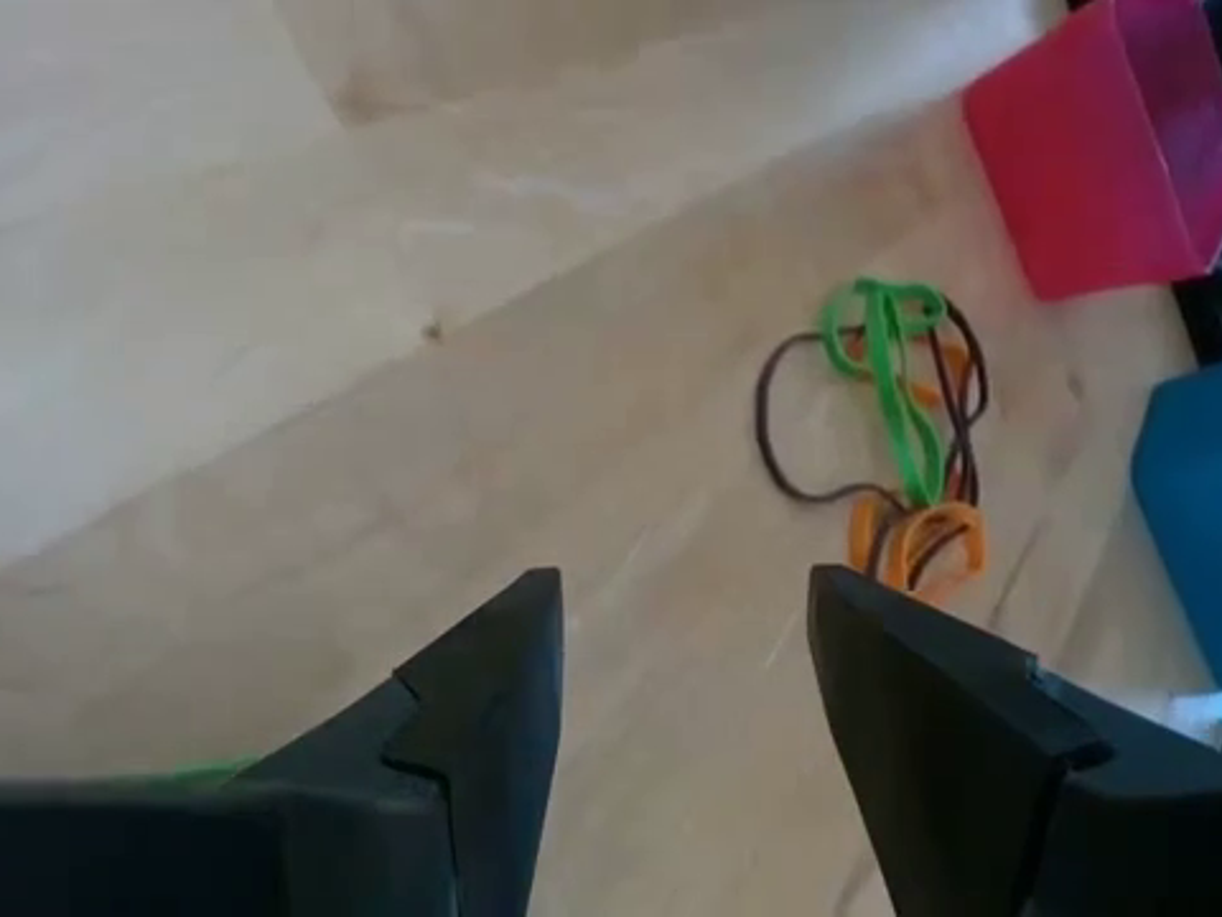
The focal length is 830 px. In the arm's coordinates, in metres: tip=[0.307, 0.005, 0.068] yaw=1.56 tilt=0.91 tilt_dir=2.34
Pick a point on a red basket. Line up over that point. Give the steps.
Red basket: pixel (1108, 154)
Where the gripper would land: (404, 631)
Gap right in the picture ≈ 0.283 m
Gap up in the picture ≈ 0.206 m
Picture right, in the arm's axes = (cos(yaw), sin(yaw)) = (cos(1.56), sin(1.56)) = (0.011, 1.000)
Picture up, in the arm's axes = (-sin(yaw), cos(yaw)) = (-1.000, 0.011)
Move = gap right · picture right + gap up · picture up = 0.283 · (0.011, 1.000) + 0.206 · (-1.000, 0.011) = (-0.203, 0.285) m
New position = tip + move = (0.307, 0.005) + (-0.203, 0.285) = (0.104, 0.290) m
Length of the move = √((-0.203)² + 0.285²) = 0.350 m
Already lined up (within 0.02 m)? 0.350 ≥ 0.02, so no
